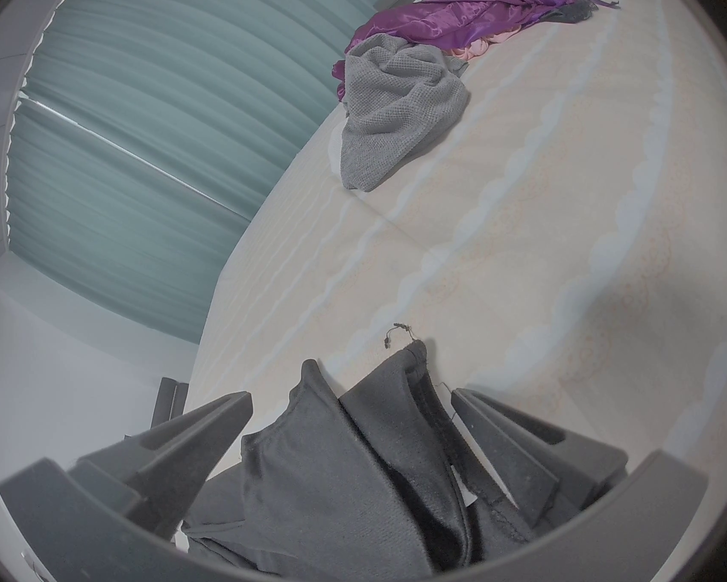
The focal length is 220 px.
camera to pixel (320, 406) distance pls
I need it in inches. 6.0 in
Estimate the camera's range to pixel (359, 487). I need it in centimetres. 10.3 cm
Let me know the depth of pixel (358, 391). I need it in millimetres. 131 mm
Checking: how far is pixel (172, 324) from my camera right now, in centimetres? 175.8 cm
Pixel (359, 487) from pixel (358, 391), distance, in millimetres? 59 mm
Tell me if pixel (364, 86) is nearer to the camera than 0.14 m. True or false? false
